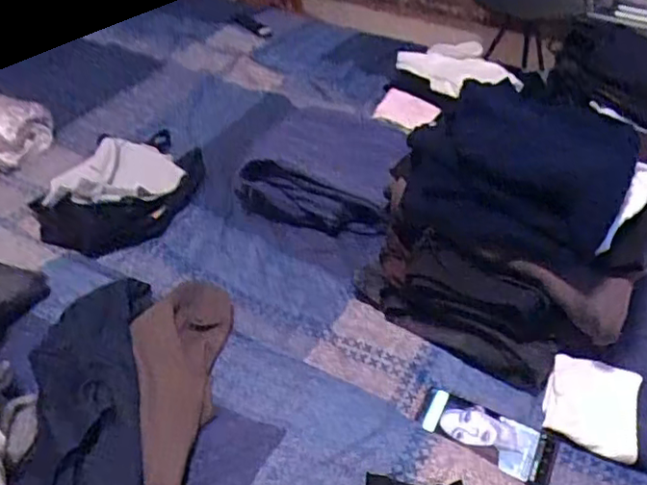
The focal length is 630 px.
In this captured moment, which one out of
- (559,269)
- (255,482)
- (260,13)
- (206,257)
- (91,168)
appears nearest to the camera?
(255,482)

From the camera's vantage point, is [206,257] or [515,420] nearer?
[515,420]

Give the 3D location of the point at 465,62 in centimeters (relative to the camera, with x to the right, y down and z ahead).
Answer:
(28.7, -36.4, 126.5)

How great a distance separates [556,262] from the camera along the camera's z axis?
29.09 inches

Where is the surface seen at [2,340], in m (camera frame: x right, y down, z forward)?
(-0.368, 0.112, 0.750)

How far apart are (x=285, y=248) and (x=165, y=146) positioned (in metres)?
0.389

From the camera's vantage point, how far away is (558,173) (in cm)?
72.7

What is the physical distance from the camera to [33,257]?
88.1cm

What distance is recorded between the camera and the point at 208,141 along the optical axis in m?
1.214

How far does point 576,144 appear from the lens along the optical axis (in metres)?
0.773

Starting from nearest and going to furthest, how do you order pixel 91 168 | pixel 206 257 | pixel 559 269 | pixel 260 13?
1. pixel 559 269
2. pixel 206 257
3. pixel 91 168
4. pixel 260 13

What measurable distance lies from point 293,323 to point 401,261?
17.3 cm

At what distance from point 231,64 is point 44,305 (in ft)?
2.557

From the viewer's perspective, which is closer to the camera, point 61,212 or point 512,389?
point 512,389

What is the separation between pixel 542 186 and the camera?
2.397 feet

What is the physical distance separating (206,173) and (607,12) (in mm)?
1466

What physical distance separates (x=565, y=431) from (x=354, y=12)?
2.070 m

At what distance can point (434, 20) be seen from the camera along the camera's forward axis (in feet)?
7.184

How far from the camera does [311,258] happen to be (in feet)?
3.189

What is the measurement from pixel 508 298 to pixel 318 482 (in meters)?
0.310

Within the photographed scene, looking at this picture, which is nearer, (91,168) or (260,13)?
(91,168)

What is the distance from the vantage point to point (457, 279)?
78.3 cm

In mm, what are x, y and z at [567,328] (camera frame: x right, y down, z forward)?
(292, 103, 744)
